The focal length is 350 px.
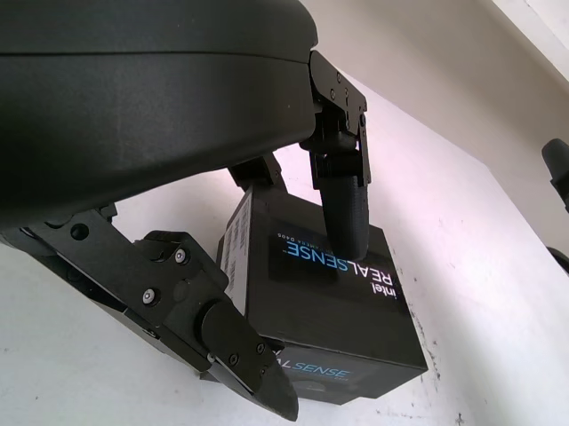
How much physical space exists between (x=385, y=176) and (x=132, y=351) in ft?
1.146

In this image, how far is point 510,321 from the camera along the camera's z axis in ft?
1.270

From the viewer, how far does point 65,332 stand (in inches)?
5.37

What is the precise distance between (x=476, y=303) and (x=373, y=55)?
1.291 feet

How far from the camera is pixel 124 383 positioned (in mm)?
140

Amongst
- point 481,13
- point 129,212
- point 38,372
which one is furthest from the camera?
point 481,13

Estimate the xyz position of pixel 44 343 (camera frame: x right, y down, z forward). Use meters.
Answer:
(-0.091, 0.051, 0.132)

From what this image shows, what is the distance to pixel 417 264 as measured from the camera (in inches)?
13.61

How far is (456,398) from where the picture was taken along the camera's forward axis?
25.6 centimetres

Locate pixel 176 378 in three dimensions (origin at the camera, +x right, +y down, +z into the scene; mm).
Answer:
(-47, 74, 152)

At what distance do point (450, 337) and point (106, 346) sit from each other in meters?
0.273

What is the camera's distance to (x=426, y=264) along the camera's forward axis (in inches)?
13.91

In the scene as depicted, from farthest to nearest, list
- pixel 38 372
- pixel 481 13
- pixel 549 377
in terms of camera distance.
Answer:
pixel 481 13 > pixel 549 377 > pixel 38 372

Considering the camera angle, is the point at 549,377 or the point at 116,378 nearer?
the point at 116,378

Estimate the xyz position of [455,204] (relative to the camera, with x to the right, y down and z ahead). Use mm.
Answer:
(249, -8, 505)

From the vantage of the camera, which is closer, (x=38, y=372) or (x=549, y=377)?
(x=38, y=372)

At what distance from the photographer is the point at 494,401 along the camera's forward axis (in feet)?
0.926

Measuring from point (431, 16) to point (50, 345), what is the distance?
0.574 metres

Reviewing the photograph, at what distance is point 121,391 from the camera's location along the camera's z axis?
5.42 inches

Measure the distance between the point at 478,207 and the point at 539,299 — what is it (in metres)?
0.159

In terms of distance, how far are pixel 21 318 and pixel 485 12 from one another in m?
0.613

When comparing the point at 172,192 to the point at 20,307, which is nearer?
the point at 20,307

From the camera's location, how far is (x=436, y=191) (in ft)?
1.610
